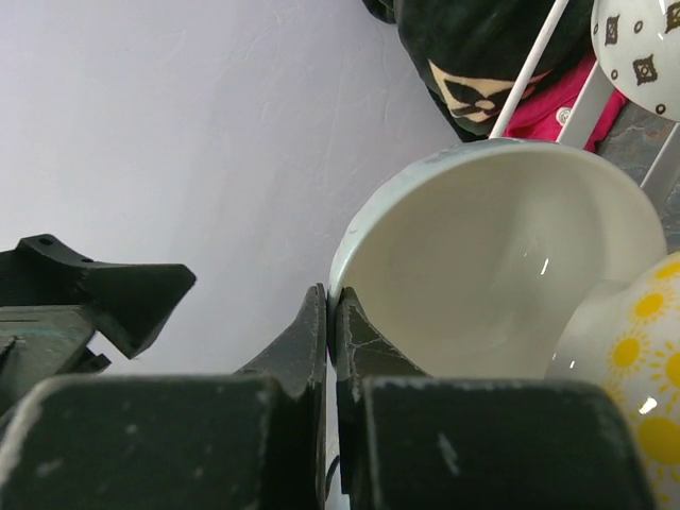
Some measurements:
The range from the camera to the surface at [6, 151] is 57 centimetres.
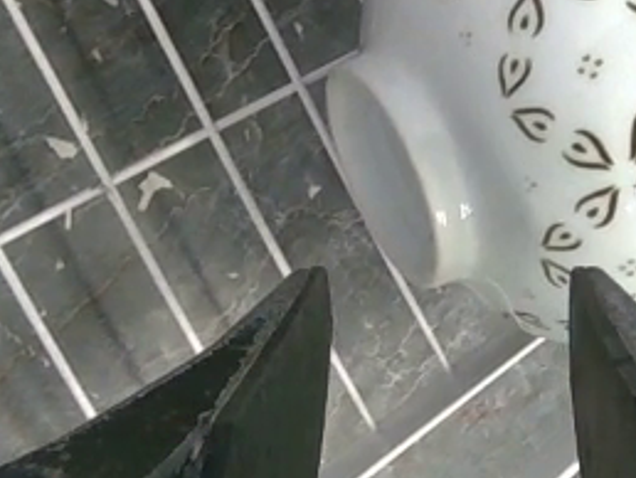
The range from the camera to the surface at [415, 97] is 17 centimetres.
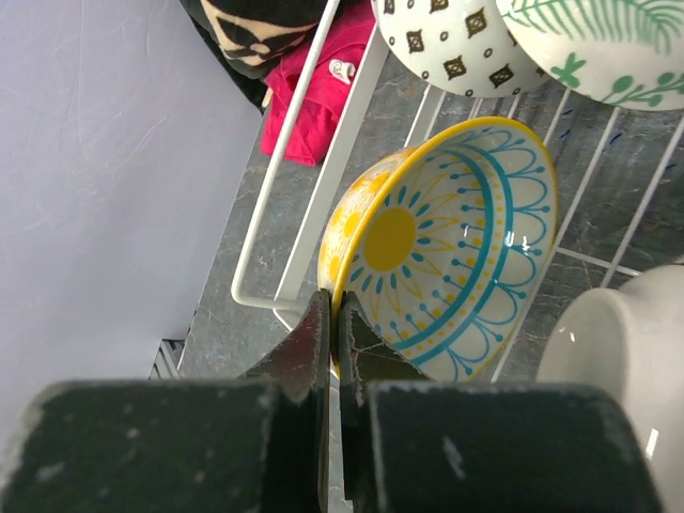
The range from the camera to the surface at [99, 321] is 62 centimetres.
